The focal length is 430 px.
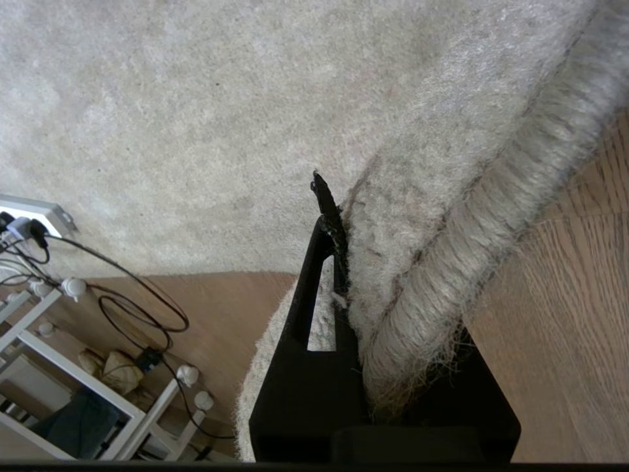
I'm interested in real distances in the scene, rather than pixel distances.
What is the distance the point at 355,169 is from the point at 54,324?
1640 millimetres

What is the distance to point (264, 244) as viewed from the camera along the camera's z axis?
0.589 m

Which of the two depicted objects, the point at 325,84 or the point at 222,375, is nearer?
the point at 325,84

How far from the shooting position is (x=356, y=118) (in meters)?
0.382

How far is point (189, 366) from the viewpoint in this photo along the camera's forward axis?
1157mm

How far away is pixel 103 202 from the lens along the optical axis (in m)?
0.723

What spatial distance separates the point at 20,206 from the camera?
0.845 metres

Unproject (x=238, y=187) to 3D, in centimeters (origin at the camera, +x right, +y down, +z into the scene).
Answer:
(-9.2, -5.9, 52.6)

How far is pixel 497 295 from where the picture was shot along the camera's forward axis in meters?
0.464

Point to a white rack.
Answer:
[61, 359]

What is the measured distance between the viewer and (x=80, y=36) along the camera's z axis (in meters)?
0.474

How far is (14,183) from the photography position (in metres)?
0.844

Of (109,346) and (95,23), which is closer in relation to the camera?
(95,23)

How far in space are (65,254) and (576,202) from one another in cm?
101.6

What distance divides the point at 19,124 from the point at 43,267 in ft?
1.946

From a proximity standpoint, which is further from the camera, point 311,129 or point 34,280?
point 34,280

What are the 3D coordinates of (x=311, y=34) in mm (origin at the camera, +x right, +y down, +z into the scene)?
(-2, -161, 347)
